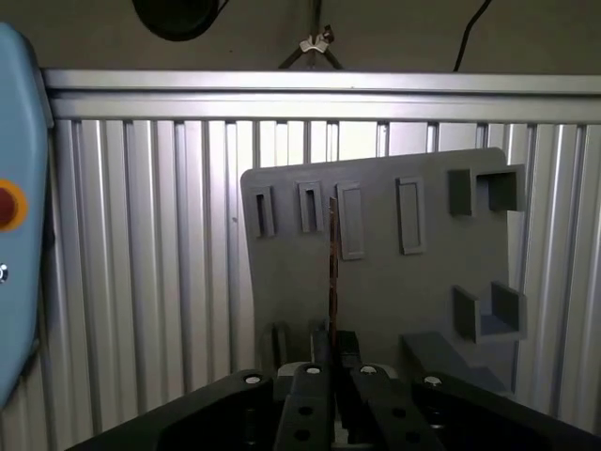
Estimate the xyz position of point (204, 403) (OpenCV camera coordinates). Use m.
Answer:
(-0.025, 0.046, 0.097)

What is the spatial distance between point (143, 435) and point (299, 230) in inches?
8.36

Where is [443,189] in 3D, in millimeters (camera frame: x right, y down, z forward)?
(110, -31, 286)

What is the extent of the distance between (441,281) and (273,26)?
963mm

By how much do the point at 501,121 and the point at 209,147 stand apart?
23.0 centimetres

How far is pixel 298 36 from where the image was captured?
40.33 inches

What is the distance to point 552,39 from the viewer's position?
3.386 ft

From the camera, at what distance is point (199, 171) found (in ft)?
0.950

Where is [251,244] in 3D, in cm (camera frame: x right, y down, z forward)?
(-3.9, 1.2, 28.9)

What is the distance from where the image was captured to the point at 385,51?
1024 mm

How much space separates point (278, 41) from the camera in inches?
40.38

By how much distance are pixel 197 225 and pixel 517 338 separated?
254 millimetres

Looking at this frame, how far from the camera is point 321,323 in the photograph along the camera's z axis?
296 millimetres

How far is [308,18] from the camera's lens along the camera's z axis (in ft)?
3.346

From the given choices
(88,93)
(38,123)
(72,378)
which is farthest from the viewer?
(72,378)

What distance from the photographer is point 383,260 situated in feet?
0.958

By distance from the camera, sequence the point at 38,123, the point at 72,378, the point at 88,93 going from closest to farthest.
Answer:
the point at 38,123 < the point at 88,93 < the point at 72,378

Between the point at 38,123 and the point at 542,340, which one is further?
the point at 542,340

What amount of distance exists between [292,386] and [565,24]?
52.58 inches

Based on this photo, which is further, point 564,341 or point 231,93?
point 564,341

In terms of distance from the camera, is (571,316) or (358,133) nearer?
(358,133)

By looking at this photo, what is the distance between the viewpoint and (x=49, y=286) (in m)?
0.298

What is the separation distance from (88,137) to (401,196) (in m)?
0.244
